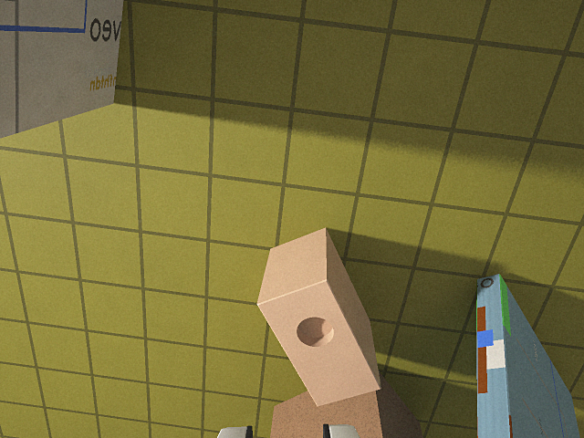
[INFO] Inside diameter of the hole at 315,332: 1.7 centimetres
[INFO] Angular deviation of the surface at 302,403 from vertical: 0°
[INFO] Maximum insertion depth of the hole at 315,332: 0.6 centimetres
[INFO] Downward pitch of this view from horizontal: 66°
